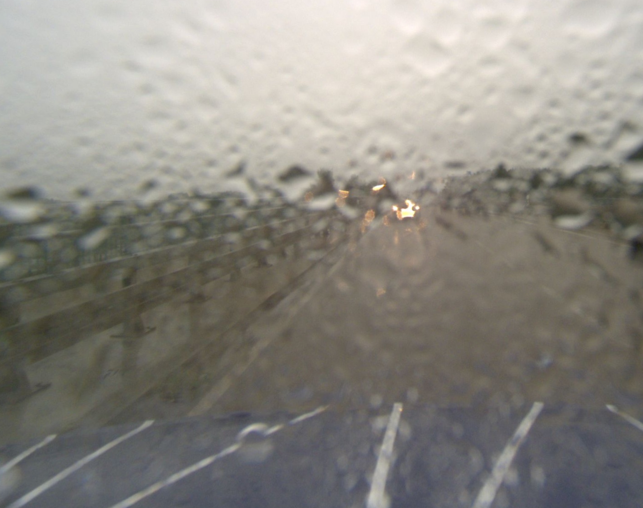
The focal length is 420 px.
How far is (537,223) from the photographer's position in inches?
649

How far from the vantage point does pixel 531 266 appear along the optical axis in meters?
7.81

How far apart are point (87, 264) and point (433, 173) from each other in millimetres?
59180

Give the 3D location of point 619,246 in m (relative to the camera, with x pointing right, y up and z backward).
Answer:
(7.58, 0.10, -9.46)

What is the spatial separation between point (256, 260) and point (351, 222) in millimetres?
14364

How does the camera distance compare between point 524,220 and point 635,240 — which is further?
point 524,220

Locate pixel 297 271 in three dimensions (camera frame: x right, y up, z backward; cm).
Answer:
(-41, -34, -896)

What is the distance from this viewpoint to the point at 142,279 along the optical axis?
5.01m

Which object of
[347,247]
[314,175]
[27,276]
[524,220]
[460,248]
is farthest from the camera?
[314,175]

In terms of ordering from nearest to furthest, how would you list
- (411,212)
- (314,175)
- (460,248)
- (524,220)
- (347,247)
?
(460,248) < (347,247) < (524,220) < (411,212) < (314,175)

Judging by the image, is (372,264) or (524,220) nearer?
(372,264)

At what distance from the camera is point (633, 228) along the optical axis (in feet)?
40.7

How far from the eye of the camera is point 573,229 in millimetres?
13561

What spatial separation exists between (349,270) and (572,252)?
533 cm

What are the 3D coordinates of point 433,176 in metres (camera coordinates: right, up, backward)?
(17.59, 11.94, -61.96)

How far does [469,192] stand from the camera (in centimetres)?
2684

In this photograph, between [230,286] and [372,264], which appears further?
[372,264]

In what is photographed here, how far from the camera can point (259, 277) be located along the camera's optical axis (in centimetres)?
857

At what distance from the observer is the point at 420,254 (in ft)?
33.0

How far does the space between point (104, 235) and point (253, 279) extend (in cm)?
275

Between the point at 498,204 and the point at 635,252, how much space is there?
822 inches

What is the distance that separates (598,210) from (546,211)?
2.99m

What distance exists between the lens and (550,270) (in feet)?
24.2
